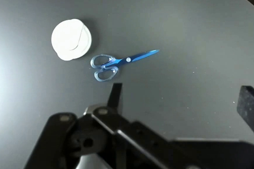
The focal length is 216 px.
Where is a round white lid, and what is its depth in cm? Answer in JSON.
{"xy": [71, 39], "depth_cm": 47.9}
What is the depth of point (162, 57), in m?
0.505
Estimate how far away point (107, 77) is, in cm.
50.1
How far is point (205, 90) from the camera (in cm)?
51.3
